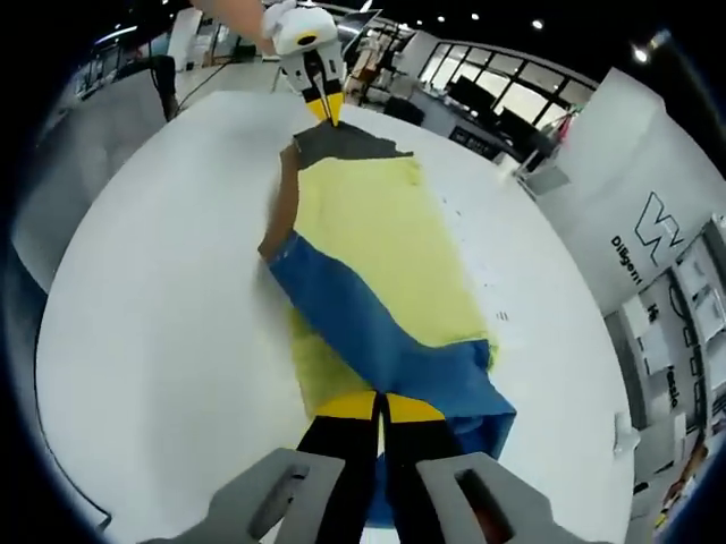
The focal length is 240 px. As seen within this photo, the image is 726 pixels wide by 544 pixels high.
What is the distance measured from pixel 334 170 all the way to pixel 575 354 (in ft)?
1.722

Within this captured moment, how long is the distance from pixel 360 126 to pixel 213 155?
36.0 cm

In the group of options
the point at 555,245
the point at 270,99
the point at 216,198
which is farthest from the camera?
the point at 555,245

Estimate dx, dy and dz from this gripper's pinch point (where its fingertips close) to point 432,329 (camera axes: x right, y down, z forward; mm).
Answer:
(42, -11, 97)

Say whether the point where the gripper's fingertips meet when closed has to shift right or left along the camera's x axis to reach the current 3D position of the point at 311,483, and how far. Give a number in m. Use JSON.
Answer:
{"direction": "left", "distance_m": 0.028}

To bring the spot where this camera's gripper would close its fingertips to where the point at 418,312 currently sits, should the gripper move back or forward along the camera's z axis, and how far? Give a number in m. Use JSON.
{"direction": "forward", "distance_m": 0.103}

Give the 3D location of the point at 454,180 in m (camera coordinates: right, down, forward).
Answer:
(0.173, -0.231, 0.486)

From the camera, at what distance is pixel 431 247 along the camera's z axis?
0.973 feet

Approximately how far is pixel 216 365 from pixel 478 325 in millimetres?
260

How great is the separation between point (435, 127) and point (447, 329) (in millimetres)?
2400

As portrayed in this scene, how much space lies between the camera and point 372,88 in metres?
3.197

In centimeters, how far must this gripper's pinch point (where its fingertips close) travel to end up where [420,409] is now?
3.9

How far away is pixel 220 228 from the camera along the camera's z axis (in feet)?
0.666

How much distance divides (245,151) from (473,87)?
2.947 meters

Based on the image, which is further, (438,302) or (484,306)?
(484,306)

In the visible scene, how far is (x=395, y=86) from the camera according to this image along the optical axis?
350.7 centimetres

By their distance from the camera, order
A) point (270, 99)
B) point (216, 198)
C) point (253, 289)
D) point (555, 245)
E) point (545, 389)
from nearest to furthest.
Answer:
point (253, 289)
point (216, 198)
point (545, 389)
point (270, 99)
point (555, 245)

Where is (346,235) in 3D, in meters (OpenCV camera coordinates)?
(-0.033, -0.052, 0.254)

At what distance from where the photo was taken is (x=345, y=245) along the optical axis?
0.804 feet

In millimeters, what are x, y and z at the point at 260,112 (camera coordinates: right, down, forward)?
(-259, -380, 386)

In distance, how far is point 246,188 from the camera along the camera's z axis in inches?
9.66

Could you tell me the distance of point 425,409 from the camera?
0.089 meters

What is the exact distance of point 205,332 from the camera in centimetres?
14.9

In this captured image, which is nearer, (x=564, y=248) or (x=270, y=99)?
(x=270, y=99)

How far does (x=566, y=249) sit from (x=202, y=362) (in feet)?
3.094

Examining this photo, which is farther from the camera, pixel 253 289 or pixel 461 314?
pixel 461 314

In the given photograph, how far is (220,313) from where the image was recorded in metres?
0.162
